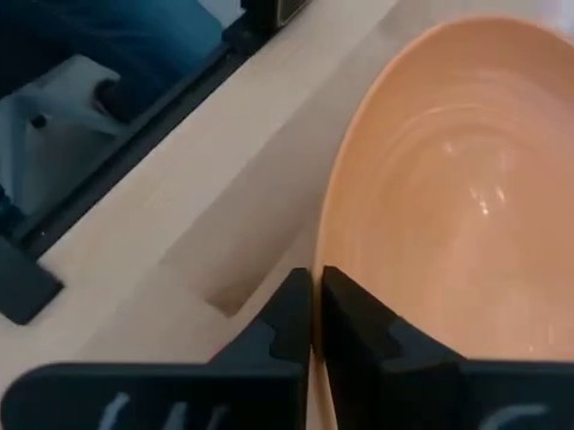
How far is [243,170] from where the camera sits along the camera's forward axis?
219 millimetres

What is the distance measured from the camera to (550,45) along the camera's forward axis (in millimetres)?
179

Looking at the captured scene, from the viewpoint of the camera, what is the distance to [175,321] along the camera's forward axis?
187 mm

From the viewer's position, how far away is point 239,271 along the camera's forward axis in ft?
0.657

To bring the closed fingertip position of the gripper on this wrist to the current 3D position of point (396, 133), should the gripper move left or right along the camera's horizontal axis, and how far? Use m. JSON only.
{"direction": "right", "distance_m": 0.037}

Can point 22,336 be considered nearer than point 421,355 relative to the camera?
No

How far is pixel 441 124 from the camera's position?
0.171 meters

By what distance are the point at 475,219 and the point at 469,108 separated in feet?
0.169

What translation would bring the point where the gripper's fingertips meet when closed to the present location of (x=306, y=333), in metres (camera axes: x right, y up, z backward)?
(-0.003, -0.002, 0.042)

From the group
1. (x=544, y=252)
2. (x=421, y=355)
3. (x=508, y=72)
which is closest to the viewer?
(x=421, y=355)

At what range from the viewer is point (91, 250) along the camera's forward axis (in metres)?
0.191

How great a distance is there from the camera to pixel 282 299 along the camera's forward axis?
8.2 cm

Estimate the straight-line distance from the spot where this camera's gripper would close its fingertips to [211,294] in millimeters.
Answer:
98

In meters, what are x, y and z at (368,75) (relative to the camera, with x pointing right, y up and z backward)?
(0.054, 0.092, -0.256)

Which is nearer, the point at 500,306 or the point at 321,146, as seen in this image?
the point at 500,306

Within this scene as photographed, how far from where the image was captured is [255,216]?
211mm

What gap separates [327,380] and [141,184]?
158 mm

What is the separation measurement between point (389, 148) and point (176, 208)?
115 mm

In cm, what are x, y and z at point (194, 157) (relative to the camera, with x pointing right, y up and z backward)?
(-5.3, 3.3, -21.7)

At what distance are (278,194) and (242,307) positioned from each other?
66 mm

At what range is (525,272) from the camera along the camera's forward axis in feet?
0.638

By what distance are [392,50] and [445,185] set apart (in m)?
0.134

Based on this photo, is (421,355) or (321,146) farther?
(321,146)

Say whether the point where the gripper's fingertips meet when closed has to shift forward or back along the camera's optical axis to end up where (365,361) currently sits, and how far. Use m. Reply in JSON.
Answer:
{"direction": "back", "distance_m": 0.048}

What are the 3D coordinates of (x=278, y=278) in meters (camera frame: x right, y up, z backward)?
(-0.005, -0.034, -0.202)

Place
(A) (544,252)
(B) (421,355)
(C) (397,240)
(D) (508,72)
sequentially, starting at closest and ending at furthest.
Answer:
(B) (421,355) < (C) (397,240) < (D) (508,72) < (A) (544,252)

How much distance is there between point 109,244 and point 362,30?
21.6cm
